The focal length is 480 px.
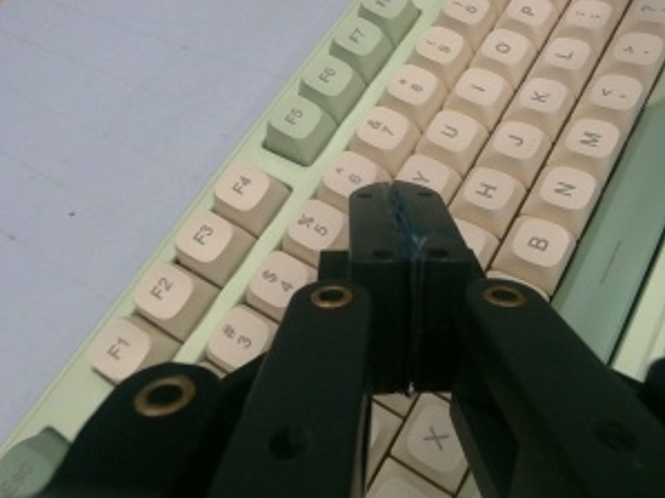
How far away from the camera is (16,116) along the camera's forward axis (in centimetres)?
25.6

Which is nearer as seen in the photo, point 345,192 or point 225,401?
point 225,401

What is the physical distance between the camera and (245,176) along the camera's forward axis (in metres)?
0.149

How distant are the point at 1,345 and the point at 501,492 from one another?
19.8cm

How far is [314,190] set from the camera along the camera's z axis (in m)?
0.149

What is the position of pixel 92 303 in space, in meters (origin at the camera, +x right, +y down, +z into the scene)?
(-0.092, 0.021, 0.191)

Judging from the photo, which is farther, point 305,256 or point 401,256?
point 305,256

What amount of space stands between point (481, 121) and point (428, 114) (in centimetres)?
1.7

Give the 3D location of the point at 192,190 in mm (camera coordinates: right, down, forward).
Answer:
(-58, -24, 205)

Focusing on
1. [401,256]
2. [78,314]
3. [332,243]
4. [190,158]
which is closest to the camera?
[401,256]

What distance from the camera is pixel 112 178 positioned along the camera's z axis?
0.219 m

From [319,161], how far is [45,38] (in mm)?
219

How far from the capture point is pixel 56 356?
0.184 m

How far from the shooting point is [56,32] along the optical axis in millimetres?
282

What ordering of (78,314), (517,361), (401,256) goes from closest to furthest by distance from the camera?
(517,361) → (401,256) → (78,314)

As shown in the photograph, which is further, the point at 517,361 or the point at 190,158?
the point at 190,158

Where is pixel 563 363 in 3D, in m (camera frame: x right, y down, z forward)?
(0.030, 0.015, 0.060)

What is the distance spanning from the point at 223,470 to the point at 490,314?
1.66 inches

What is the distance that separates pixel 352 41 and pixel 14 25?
240 mm

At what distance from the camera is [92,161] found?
0.746 feet

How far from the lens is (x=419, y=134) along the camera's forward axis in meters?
0.152

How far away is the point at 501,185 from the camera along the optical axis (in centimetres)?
13.5

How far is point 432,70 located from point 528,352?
0.398 feet
